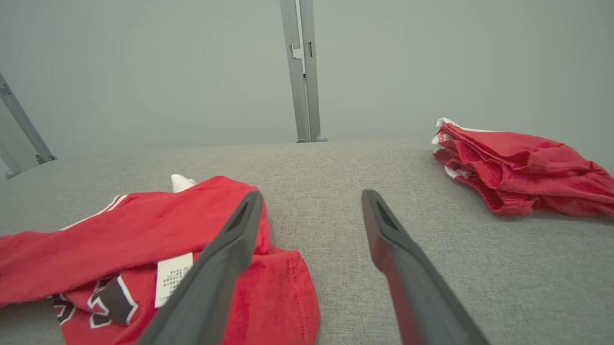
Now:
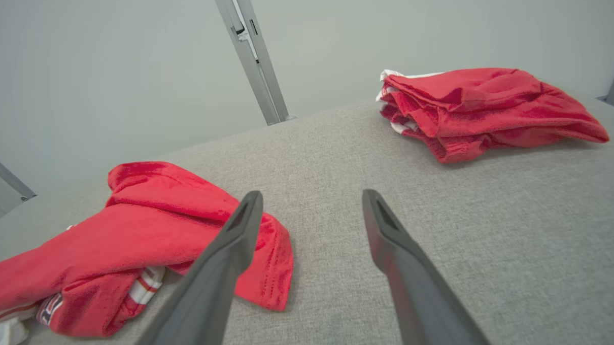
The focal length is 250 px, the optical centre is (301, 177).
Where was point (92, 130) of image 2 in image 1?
[130, 107]
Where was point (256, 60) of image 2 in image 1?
[303, 74]
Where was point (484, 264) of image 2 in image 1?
[536, 311]
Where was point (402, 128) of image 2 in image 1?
[455, 174]
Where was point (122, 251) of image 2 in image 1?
[197, 232]
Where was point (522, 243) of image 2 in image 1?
[569, 298]
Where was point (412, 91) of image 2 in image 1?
[473, 143]
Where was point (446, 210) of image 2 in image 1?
[500, 257]
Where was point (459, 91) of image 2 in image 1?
[527, 154]
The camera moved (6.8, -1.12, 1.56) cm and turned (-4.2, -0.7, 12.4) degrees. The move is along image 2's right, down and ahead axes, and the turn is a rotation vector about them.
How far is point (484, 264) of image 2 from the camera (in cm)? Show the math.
Match in image 1: (536, 311)
Lens distortion: too large to triangulate
Depth ≈ 15.7 cm
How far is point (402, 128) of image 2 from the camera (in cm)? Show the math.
Match in image 1: (455, 174)
Lens distortion: small
Corrected for the turn = (455, 174) rotated by (4.2, 0.7, -12.4) degrees = (454, 122)
Shift in x = 454 − 402 = 52 px
Pixels from centre = 454 − 301 = 153 px
Depth = (focal length × move right − pixels from centre × move ahead) ÷ shift = (250 × 6.8 − 153 × 1.56) ÷ 52 = (1700 − 238.68) ÷ 52 = 1461.32 ÷ 52 = 28.1 cm
